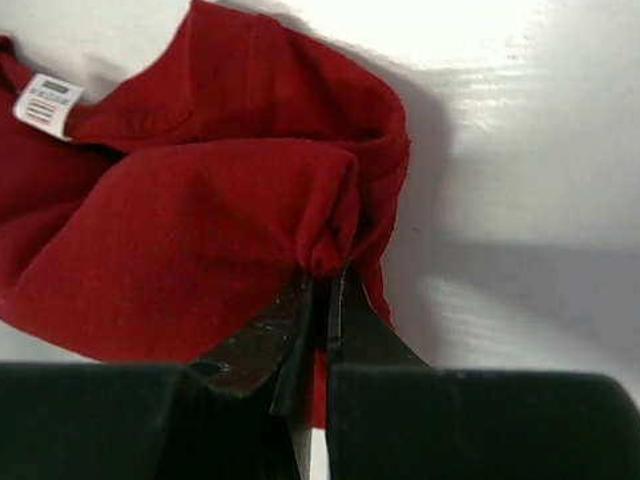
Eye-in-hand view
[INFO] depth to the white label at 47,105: 20 cm
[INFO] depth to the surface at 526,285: 14 cm
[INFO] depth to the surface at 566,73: 11 cm
